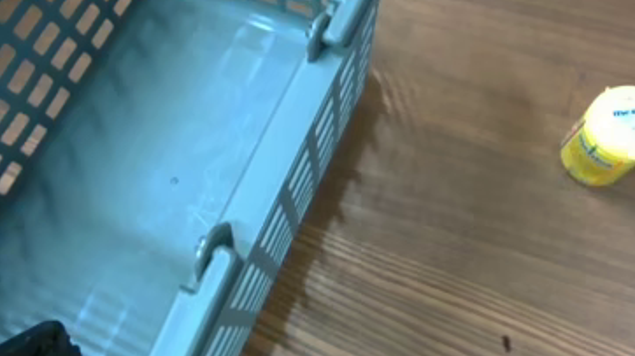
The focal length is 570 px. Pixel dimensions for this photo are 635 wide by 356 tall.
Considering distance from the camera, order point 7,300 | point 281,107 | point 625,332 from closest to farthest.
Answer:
point 281,107 → point 625,332 → point 7,300

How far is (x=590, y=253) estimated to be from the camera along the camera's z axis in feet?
1.508

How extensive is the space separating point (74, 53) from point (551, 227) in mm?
429

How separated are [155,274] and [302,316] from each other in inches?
4.81

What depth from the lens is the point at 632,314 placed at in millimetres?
442

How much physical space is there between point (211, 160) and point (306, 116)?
275mm

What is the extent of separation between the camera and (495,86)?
20.19 inches

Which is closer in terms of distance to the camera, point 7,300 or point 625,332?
point 625,332

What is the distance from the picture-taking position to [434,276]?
1.539 ft

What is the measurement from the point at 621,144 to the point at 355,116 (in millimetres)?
226

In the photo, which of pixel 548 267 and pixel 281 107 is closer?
pixel 281 107

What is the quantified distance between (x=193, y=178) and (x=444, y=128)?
22.3cm

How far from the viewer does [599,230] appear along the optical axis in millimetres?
464

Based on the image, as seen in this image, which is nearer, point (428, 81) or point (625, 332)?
point (625, 332)

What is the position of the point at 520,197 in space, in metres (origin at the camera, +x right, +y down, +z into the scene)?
(0.175, 0.017, 0.480)

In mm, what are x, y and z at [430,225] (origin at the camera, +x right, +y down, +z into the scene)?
(97, 40, 482)

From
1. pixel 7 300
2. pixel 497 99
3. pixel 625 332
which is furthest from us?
pixel 497 99

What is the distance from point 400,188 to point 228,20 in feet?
0.724

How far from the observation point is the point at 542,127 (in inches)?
19.53

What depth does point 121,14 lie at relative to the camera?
51.8 centimetres

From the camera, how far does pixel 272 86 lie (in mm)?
503

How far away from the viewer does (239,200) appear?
8.64 inches

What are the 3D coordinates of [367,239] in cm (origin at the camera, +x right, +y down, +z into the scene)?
(4.3, 5.2, 48.5)
